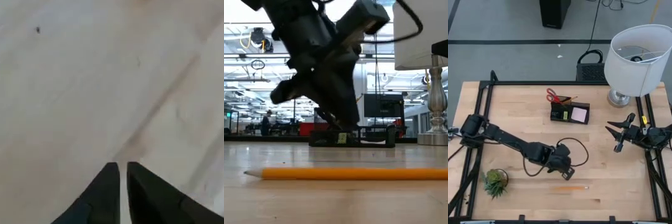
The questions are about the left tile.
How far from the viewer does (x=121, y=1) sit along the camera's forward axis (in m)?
0.160

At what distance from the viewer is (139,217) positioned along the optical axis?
0.085 meters

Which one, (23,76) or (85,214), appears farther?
(23,76)

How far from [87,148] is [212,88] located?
0.305ft

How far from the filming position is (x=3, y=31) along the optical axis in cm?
13.2

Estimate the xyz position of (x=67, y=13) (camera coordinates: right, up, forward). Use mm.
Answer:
(-24, 53, 146)

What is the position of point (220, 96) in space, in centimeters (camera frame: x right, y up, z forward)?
(7.1, 1.0, 18.3)

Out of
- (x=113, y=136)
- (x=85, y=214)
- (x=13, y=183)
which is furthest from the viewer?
(x=113, y=136)

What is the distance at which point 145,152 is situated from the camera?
6.21 inches

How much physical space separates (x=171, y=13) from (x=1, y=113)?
118mm

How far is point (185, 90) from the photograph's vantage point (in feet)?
0.565

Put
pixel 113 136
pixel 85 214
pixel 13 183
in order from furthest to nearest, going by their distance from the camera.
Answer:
1. pixel 113 136
2. pixel 13 183
3. pixel 85 214

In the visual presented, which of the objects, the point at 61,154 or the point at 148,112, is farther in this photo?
the point at 148,112

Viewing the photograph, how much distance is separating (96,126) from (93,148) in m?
0.012

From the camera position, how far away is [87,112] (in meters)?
0.146

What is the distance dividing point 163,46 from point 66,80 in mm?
65

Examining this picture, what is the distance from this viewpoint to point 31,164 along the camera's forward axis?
0.132 m

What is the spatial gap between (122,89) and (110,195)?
0.088 metres

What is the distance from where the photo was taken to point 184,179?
0.167 meters

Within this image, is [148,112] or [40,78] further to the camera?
[148,112]

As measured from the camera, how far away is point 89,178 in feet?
0.470

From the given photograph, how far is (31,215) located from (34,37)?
90 mm

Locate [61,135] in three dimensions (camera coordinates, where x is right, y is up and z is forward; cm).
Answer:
(-2.6, -1.2, 13.9)
